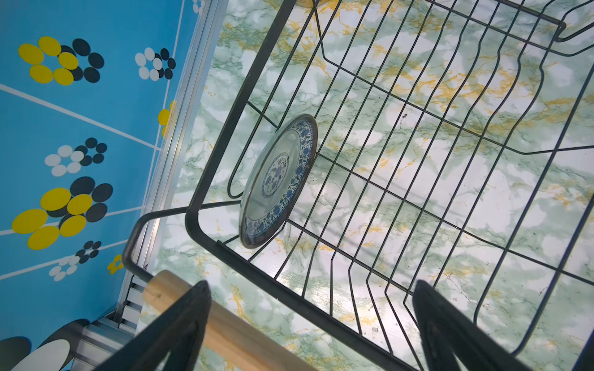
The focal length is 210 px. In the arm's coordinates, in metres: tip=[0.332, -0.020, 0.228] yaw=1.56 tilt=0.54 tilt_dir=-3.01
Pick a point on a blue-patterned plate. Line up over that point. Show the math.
Blue-patterned plate: pixel (277, 178)
Spot straight below the gripper: (319, 219)
Error right in the picture ~ -0.050 m
Error up in the picture ~ 0.055 m
Picture right, in the arm's axes = (cos(yaw), sin(yaw)) = (cos(1.56), sin(1.56)) = (0.011, 1.000)
Picture up, in the arm's axes = (-sin(yaw), cos(yaw)) = (-1.000, 0.011)
Move = error right * picture right + error up * picture up = -0.050 * (0.011, 1.000) + 0.055 * (-1.000, 0.011) = (-0.056, -0.049) m
Goal = tip + move = (0.332, -0.020) + (-0.056, -0.049) = (0.276, -0.069) m
Distance to move = sqrt((-0.056)**2 + (-0.049)**2) = 0.074 m
Lined up to begin with (within 0.02 m)? 0.074 >= 0.02, so no
